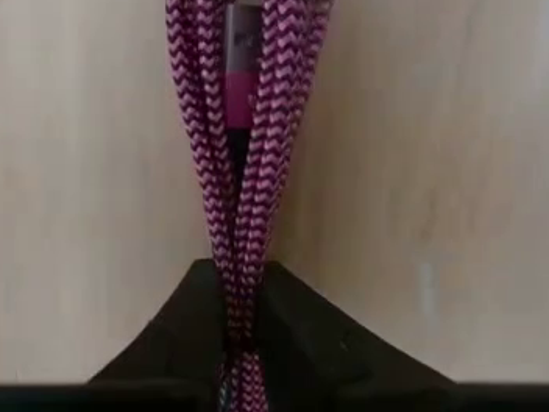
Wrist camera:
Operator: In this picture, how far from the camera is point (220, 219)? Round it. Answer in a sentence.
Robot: Measured from the camera, point (220, 219) is 9 cm away.
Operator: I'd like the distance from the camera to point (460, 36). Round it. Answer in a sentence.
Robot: Point (460, 36) is at a depth of 10 cm.
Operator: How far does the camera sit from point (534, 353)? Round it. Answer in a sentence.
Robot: In camera coordinates, point (534, 353) has a depth of 12 cm.
